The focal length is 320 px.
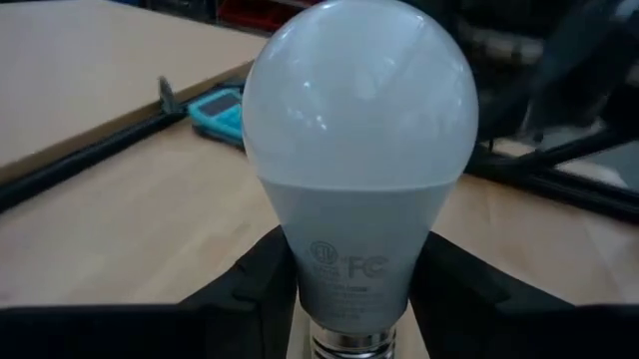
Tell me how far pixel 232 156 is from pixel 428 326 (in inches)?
16.86

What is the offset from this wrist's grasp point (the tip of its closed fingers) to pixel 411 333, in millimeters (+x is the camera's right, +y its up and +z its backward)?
(69, -115, -174)

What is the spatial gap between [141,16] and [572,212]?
1.27 m

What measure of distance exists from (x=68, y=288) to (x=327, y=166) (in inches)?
12.43

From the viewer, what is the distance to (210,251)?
32.7 centimetres

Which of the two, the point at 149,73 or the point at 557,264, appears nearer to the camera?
the point at 557,264

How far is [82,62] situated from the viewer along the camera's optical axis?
26.09 inches

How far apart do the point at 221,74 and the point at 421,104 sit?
2.386ft

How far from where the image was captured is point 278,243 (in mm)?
86

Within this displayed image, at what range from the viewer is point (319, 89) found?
0.204 feet

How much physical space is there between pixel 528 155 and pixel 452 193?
14.5 cm

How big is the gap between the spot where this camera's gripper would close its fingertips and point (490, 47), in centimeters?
16.3

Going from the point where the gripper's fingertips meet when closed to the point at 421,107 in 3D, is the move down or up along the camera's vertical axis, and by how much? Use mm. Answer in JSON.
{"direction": "up", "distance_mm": 34}

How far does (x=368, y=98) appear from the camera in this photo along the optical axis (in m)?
0.06

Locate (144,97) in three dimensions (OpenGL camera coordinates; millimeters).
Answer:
(-315, 151, -569)

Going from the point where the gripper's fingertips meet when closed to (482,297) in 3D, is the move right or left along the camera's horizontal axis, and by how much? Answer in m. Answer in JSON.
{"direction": "right", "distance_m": 0.021}

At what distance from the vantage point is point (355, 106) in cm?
6.2

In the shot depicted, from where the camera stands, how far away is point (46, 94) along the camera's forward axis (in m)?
0.53

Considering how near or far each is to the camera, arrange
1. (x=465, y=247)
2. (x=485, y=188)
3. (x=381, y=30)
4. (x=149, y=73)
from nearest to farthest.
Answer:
(x=381, y=30) → (x=465, y=247) → (x=485, y=188) → (x=149, y=73)

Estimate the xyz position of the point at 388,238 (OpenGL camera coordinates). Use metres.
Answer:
(0.015, -0.013, -0.072)

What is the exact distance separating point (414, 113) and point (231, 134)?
461 mm

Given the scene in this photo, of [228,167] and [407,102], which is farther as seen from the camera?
[228,167]

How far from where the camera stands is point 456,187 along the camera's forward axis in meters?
0.48

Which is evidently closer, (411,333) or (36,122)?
(411,333)

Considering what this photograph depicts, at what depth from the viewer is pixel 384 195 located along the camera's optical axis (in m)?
0.07

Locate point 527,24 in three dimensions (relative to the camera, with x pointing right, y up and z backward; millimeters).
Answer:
(120, 92, -187)

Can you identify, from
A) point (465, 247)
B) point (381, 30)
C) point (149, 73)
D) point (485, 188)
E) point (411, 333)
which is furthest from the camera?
point (149, 73)
